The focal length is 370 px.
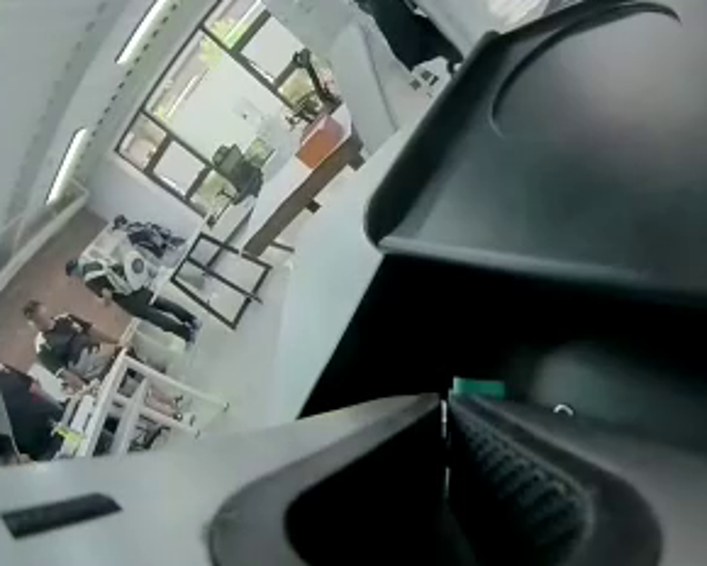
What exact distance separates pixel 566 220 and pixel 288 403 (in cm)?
28.3

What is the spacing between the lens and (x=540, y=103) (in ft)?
0.367

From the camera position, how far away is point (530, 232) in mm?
89

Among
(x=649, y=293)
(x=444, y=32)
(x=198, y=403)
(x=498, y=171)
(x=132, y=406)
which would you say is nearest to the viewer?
(x=649, y=293)

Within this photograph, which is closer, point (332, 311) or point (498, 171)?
point (498, 171)

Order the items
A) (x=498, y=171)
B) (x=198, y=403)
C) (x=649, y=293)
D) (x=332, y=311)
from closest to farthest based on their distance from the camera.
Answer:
(x=649, y=293) → (x=498, y=171) → (x=332, y=311) → (x=198, y=403)

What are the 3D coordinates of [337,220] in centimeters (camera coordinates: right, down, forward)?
(-2.0, -7.4, 44.6)

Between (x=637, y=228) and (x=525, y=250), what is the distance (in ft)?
0.098

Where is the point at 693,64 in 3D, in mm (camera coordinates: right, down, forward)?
(91, -58, 61)

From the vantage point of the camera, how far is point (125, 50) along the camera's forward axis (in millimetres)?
3261

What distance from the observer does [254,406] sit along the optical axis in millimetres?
2266

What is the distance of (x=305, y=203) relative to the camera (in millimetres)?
1322

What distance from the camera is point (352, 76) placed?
66.8 cm

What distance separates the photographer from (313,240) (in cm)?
48.2

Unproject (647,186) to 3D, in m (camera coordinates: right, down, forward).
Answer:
(0.066, -0.020, 0.064)

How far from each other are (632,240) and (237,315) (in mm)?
3528

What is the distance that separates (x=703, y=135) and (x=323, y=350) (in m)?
0.295

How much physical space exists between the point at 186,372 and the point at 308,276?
3993mm

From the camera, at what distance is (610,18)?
0.324ft

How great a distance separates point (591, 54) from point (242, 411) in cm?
256.3

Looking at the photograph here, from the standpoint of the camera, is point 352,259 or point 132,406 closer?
point 352,259

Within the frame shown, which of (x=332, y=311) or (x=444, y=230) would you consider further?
(x=332, y=311)

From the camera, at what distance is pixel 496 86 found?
14.4 centimetres
